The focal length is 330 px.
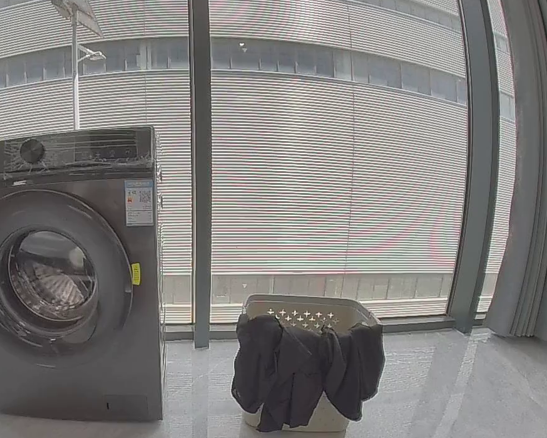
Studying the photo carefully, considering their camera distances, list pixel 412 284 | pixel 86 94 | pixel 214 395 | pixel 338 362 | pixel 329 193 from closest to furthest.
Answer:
1. pixel 338 362
2. pixel 214 395
3. pixel 86 94
4. pixel 329 193
5. pixel 412 284

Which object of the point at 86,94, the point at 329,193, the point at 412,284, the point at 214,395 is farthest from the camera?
the point at 412,284

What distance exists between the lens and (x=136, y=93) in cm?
129.0

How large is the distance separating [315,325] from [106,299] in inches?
26.71

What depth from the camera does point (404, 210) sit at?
1724 mm

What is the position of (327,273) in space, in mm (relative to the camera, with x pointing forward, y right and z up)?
(1633, 268, -260)

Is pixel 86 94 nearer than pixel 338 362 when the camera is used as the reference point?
No

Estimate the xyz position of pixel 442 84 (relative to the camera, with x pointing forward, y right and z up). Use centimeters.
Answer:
(172.7, 92.5, 72.3)

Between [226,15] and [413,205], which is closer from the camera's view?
[226,15]

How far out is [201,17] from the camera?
3.982 ft

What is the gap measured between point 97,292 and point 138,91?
0.954 m

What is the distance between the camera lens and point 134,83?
128.5cm

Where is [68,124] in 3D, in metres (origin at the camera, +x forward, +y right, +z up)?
(1.217, -0.844, 0.450)

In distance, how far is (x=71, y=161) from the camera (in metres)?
0.657

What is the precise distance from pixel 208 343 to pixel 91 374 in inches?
26.46

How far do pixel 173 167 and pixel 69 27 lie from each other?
0.804m

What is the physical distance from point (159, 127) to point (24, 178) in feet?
2.505

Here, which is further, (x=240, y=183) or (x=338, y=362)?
(x=240, y=183)

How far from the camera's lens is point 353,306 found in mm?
1052

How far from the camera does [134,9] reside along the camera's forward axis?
4.112 feet

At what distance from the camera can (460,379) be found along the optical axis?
124.4cm

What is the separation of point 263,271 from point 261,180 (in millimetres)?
416

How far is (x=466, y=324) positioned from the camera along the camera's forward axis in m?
1.739
